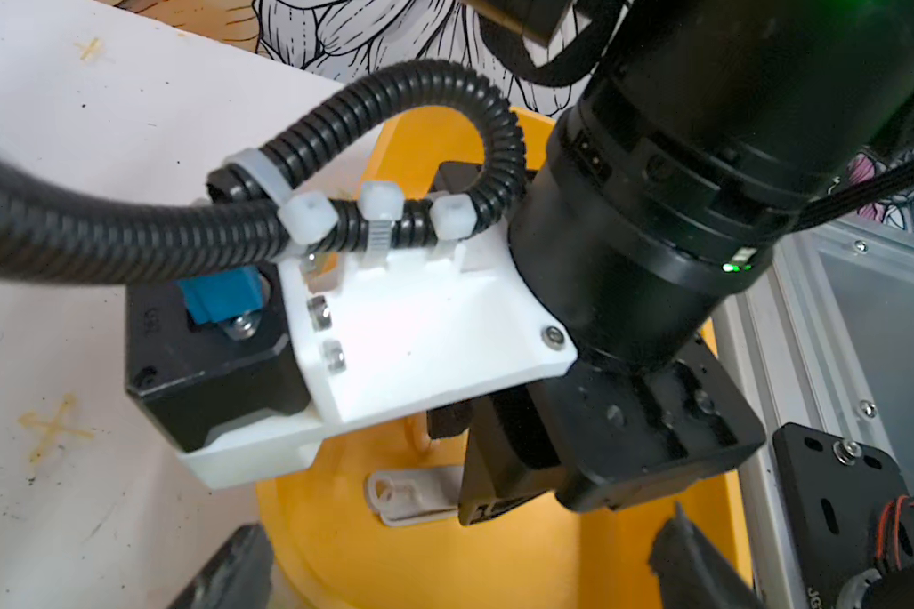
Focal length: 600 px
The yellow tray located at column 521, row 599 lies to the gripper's right.
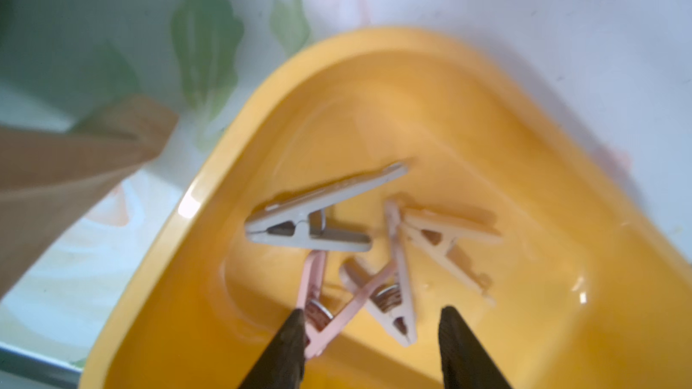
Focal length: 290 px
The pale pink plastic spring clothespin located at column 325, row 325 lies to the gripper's left.
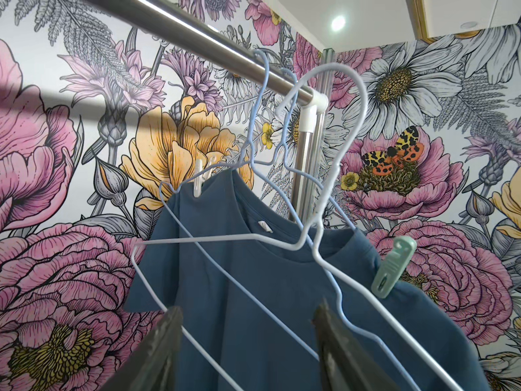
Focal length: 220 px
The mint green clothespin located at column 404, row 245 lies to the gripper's right.
